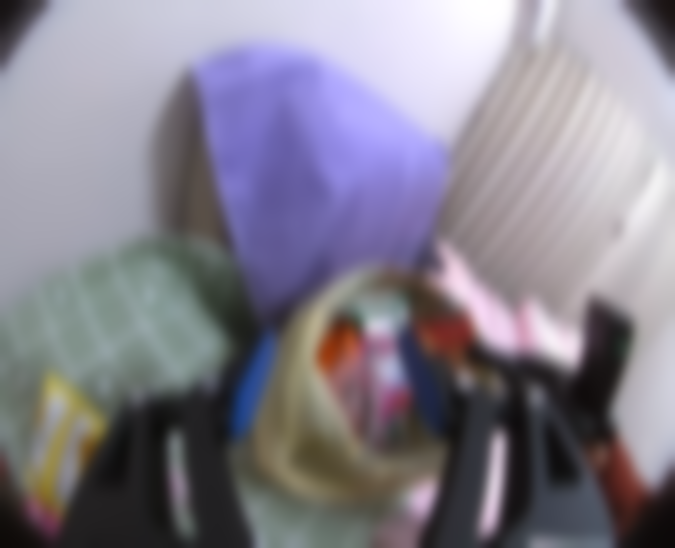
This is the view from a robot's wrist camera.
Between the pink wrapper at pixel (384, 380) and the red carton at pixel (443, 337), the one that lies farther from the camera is the red carton.
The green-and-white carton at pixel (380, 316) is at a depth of 27.7 centimetres.
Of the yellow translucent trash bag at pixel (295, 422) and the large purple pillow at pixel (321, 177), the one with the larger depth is the large purple pillow.
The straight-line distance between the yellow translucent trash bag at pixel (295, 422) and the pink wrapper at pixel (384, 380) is 8.6 centimetres.
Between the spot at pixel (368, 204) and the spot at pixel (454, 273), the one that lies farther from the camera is the spot at pixel (454, 273).
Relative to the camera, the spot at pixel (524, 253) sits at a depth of 159.4 centimetres.
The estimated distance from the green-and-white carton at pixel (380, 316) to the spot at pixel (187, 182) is 25.9 centimetres.
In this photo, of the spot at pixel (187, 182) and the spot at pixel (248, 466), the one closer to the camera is the spot at pixel (248, 466).
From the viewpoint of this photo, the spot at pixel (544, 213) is 140.6 centimetres away.
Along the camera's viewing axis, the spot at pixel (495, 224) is 165.3 centimetres out.
